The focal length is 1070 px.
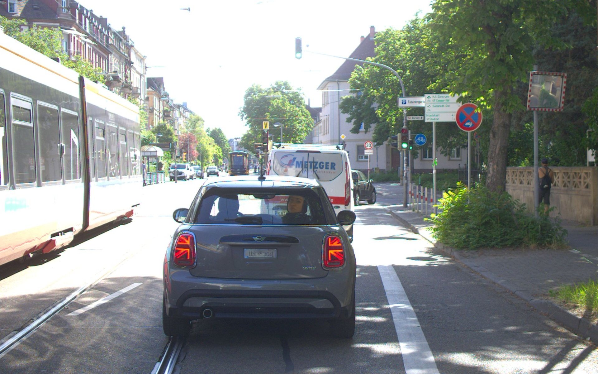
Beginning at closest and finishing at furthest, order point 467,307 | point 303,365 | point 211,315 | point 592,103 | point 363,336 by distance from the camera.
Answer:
point 303,365 → point 211,315 → point 363,336 → point 467,307 → point 592,103

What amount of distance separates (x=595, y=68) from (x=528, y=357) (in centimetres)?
1981

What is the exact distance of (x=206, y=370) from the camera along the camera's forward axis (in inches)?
321

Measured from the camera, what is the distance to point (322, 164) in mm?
21560

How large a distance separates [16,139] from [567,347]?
7624 mm

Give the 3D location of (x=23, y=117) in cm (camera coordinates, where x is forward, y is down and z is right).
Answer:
(1422, -86, -365)

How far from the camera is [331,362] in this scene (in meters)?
8.37

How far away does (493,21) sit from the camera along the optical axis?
785 inches

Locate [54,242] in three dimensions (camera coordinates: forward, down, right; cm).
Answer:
(1622, 89, -369)

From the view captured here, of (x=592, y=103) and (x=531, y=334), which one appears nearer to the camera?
(x=531, y=334)

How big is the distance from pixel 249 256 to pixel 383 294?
4.58 meters

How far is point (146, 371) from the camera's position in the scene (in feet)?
26.3

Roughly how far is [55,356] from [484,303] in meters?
5.88

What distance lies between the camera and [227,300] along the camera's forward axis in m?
8.77

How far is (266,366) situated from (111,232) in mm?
16863

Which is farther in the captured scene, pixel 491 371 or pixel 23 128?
pixel 23 128

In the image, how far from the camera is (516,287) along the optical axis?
46.7 feet

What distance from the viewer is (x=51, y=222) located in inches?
630

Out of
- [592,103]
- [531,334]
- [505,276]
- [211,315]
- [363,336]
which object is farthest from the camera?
[592,103]

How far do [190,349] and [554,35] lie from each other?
16.0m

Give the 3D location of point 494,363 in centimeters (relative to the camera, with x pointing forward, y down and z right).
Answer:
(865, 145, 160)

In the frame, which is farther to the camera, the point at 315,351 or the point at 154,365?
the point at 315,351

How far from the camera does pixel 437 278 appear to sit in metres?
15.5
